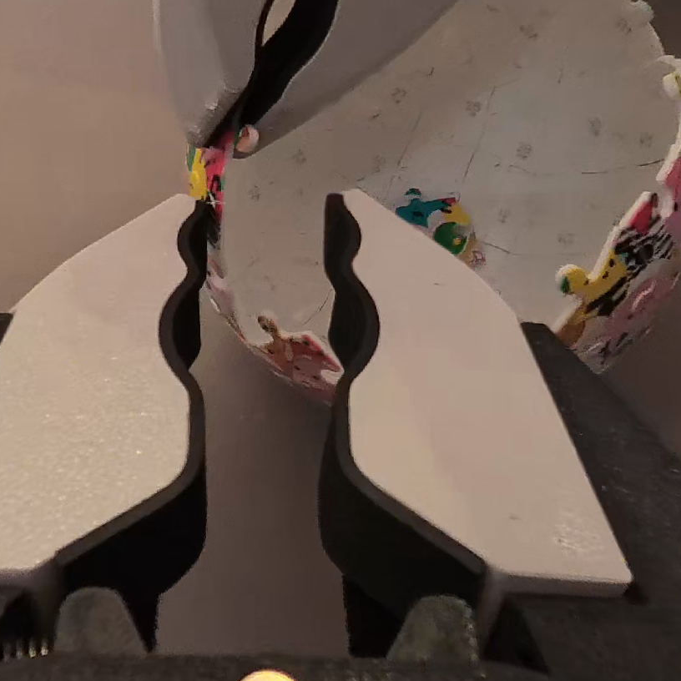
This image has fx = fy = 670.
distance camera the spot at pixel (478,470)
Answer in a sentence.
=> It's about 7.8 cm away.
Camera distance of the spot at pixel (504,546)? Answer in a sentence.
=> I'd estimate 7.1 cm.
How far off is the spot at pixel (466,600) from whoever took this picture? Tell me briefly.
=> 7.0 cm or so.
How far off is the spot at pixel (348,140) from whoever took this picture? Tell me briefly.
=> Roughly 19.6 cm.
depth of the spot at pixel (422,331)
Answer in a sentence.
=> The depth is 9.4 cm.
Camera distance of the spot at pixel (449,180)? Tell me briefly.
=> Depth: 20.1 cm.
